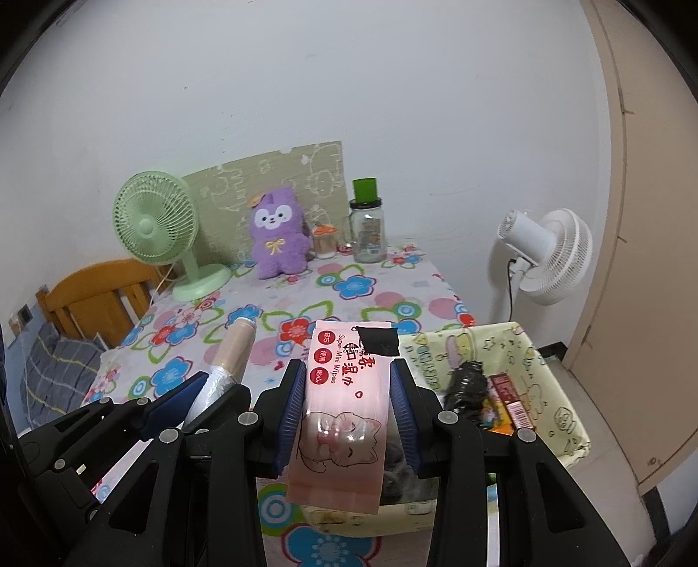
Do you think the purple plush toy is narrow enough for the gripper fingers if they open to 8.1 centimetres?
No
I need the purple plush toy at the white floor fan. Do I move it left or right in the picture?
Right
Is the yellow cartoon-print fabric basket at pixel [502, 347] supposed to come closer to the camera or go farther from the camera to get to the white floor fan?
Farther
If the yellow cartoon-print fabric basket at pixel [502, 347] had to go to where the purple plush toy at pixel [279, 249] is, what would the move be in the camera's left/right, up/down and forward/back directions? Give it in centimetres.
30.7 centimetres left, then 16.0 centimetres up, then 34.0 centimetres forward
